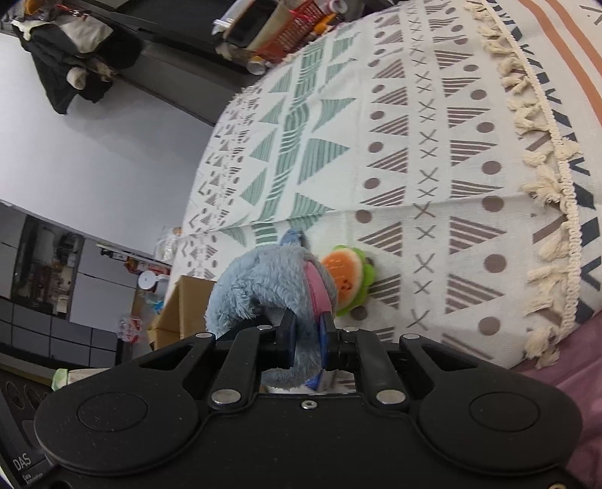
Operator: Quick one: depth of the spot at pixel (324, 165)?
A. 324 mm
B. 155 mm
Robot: A
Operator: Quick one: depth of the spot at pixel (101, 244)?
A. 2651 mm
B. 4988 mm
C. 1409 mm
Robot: C
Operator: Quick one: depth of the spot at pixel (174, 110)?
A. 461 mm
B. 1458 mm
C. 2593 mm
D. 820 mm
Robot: B
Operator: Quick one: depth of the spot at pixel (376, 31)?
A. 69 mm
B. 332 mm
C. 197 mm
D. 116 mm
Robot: B
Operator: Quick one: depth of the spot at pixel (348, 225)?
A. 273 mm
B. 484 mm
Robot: A
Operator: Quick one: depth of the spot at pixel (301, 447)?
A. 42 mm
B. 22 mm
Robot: A
